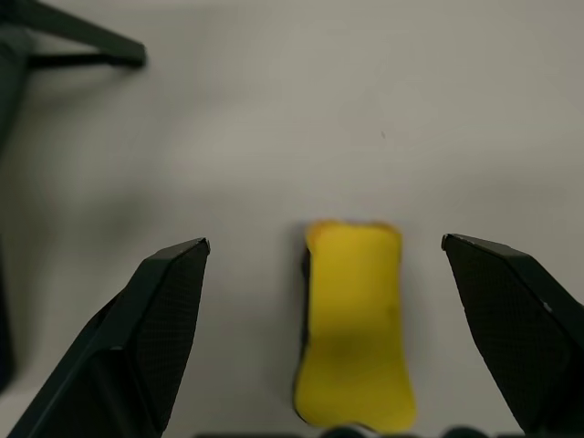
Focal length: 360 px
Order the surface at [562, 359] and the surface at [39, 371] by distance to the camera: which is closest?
the surface at [562, 359]
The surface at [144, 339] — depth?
~2.5 in
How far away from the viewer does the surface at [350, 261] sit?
~5.1 in
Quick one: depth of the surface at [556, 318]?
~2.5 in
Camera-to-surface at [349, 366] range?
~4.6 in
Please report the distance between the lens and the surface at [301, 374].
~4.6 in
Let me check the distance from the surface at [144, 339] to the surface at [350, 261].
~3.2 in
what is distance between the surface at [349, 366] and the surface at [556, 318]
~2.7 in
